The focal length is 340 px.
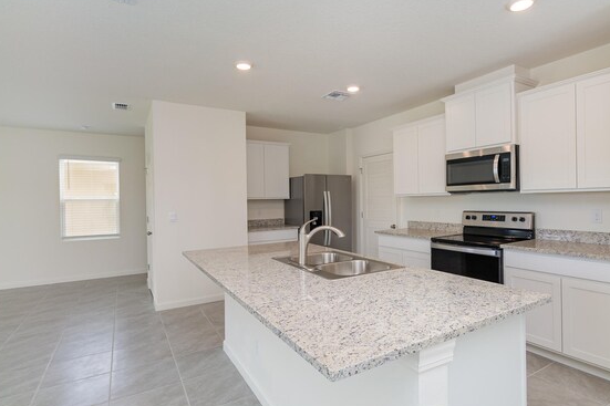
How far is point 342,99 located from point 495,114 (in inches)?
65.3

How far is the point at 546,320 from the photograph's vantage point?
8.19 feet

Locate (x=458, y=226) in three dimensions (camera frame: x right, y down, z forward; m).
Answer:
(1.77, 0.27, 3.84)

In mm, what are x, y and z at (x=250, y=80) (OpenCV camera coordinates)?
(-518, -1187, 3387)

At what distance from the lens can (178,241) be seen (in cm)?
421

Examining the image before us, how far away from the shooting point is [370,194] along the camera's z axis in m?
5.32

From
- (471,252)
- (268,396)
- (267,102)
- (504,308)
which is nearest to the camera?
(504,308)

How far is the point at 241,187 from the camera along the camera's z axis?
4584 mm

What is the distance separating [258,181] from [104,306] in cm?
254

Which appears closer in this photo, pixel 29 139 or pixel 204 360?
pixel 204 360

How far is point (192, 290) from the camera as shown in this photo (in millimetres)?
4318

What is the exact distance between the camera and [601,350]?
2188 millimetres

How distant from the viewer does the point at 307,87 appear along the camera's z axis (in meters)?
3.63

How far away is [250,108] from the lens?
14.5 feet

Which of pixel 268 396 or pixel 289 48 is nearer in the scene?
pixel 268 396

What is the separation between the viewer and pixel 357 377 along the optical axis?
127 cm

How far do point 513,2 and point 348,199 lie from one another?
3.58 meters

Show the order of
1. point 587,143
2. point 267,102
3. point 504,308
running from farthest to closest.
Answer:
point 267,102 > point 587,143 > point 504,308

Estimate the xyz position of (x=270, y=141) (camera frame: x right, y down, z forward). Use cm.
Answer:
(-54, -100, 560)

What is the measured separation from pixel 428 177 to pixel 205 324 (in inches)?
115

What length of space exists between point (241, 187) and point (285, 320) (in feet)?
11.7

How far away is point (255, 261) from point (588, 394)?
234 cm

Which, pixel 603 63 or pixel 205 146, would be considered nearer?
pixel 603 63
